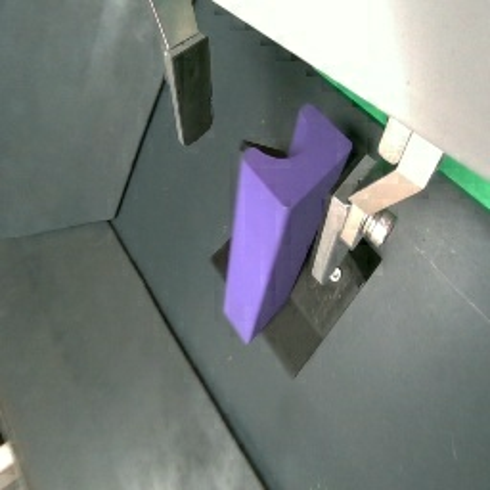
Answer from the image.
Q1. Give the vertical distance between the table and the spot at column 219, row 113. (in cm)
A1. 0.0 centimetres

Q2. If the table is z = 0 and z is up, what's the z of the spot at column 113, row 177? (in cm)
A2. 1.8 centimetres

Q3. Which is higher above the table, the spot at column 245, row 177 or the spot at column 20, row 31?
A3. The spot at column 245, row 177

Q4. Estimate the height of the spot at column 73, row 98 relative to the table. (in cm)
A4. 6.5 centimetres

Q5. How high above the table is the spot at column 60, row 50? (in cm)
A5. 8.2 centimetres

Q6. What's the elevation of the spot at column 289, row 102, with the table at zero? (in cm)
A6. 0.0 centimetres

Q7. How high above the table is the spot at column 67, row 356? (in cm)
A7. 8.8 centimetres

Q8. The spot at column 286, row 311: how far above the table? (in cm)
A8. 1.5 centimetres

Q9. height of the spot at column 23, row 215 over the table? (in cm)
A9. 8.2 centimetres

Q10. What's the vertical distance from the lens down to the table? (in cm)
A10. 27.6 centimetres

